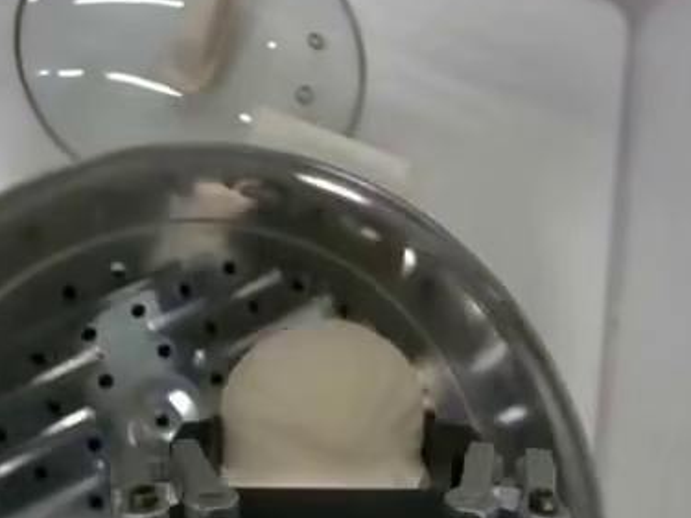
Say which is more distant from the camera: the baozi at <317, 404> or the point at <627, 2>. The point at <627, 2>, I'd say.
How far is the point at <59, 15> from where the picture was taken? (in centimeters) I'd say 47.1 cm.
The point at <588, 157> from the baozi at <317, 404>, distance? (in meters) Roughly 0.469 m in a straight line.
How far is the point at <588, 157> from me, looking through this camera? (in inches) The camera is 23.3 in from the point at <588, 157>.
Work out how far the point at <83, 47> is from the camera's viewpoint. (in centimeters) Maybe 46.9 cm.
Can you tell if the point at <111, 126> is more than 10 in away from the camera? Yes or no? yes
